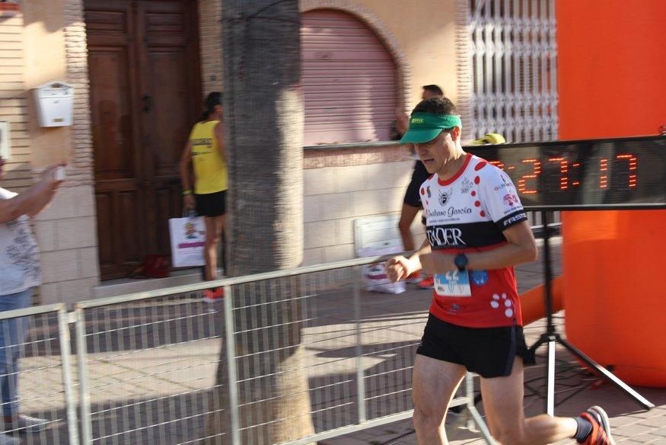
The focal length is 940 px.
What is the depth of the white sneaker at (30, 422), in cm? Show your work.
Opposite edges: (6, 424), (48, 426)
Actual size across the view ~ 18.9 cm
Apparent size = sqrt((48 - 6)**2 + (426 - 424)**2) = 42 px
Depth = focal length * actual size / apparent size = 940 * 18.9 / 42 = 423.0 cm
